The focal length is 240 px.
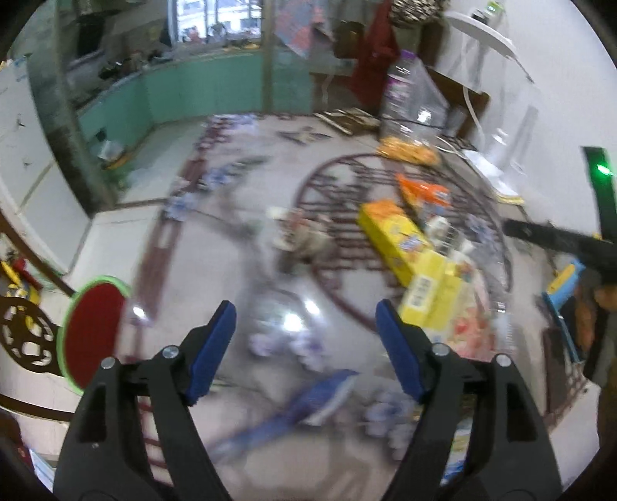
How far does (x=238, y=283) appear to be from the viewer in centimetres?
28.6

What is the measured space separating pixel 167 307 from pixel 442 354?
0.965ft

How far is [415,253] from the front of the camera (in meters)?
0.287

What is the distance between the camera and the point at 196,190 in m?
0.389

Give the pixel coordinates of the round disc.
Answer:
(95, 332)

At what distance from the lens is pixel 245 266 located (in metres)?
0.302

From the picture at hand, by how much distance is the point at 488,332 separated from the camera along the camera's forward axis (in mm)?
209

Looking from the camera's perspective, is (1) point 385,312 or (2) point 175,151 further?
(2) point 175,151

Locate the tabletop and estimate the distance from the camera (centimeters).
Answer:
(216, 247), 31.8 centimeters

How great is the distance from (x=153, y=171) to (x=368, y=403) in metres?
2.068

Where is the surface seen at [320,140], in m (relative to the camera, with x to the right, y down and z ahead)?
(0.031, -0.237, 0.521)

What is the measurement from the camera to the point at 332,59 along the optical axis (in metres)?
0.822

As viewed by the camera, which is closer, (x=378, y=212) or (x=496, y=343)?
(x=496, y=343)

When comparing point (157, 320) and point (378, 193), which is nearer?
point (157, 320)

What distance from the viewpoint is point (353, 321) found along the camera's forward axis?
10.50 inches

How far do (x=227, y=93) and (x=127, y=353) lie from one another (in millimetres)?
2563

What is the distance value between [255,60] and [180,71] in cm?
79.0

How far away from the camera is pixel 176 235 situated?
323 mm

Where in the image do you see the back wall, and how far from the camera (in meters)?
[201, 93], 1.964 meters

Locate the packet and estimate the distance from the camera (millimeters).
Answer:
[424, 193], 352 millimeters

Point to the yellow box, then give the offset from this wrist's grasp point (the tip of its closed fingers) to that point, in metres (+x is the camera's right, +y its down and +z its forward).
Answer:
[401, 239], offset (0.127, -0.038, 0.172)

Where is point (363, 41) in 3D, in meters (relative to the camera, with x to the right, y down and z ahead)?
(0.233, -0.838, 0.711)
